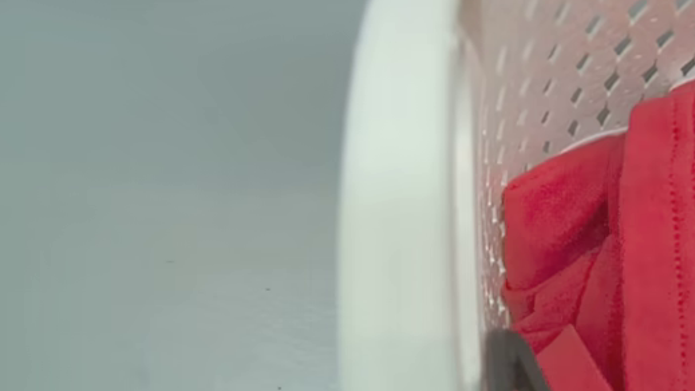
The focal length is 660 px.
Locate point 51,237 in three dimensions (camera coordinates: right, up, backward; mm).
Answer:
(-105, -16, -254)

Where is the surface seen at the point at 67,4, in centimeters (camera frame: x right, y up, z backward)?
(-10.4, 7.0, -28.2)

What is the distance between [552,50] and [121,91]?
0.563ft

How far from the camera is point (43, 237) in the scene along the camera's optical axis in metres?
0.25

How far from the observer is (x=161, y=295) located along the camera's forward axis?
0.796 ft

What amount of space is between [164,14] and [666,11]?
18.6cm

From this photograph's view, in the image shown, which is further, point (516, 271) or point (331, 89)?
point (331, 89)

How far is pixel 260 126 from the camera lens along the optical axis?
0.26 m

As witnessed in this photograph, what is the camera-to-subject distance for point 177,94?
26.7 cm

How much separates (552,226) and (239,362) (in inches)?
4.80

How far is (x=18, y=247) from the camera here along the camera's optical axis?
0.25 metres

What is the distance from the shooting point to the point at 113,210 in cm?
25.5

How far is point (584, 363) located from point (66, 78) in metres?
0.22

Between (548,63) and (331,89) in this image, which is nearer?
(548,63)

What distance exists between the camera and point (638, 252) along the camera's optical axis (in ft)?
0.46

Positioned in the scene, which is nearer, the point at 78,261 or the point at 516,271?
the point at 516,271

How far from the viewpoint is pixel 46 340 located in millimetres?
240

